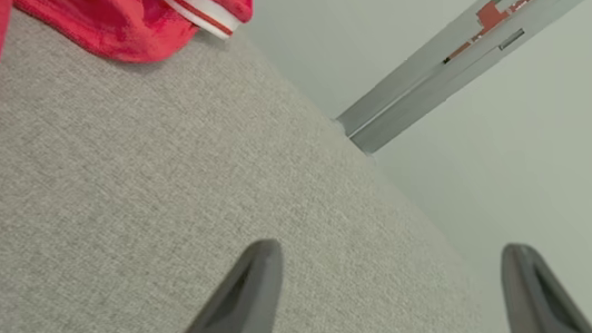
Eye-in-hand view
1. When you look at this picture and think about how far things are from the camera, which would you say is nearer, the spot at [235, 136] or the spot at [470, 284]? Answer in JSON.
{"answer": "spot at [235, 136]"}
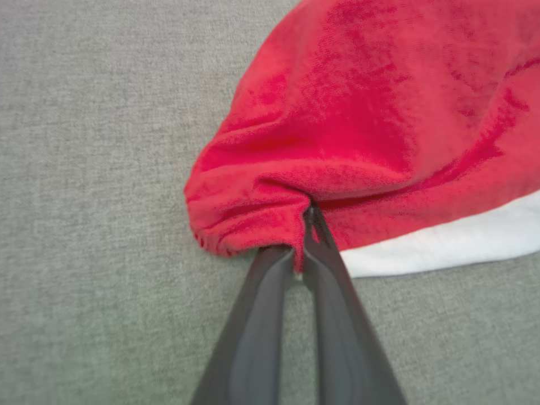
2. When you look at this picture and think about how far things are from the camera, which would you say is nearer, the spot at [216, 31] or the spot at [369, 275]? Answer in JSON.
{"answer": "spot at [369, 275]"}
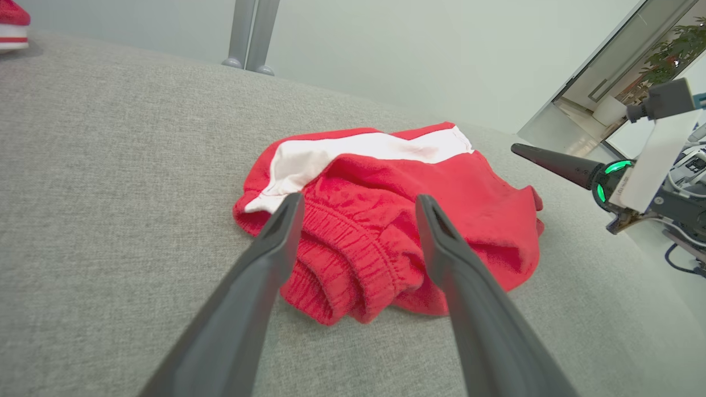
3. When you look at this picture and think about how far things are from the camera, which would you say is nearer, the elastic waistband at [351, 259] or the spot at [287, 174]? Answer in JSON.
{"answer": "elastic waistband at [351, 259]"}
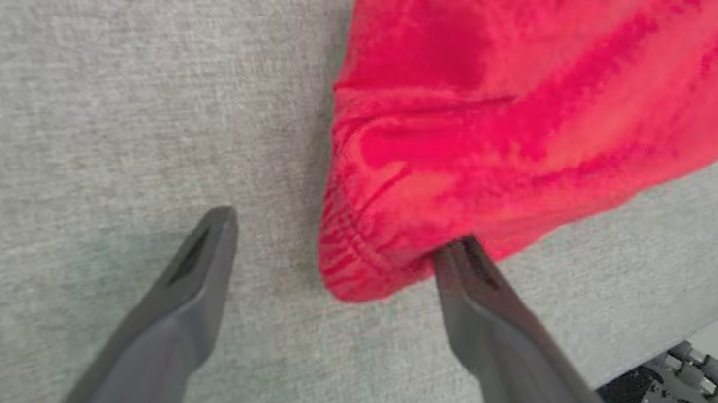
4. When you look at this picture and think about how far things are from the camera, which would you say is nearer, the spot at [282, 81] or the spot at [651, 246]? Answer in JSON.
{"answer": "spot at [282, 81]"}
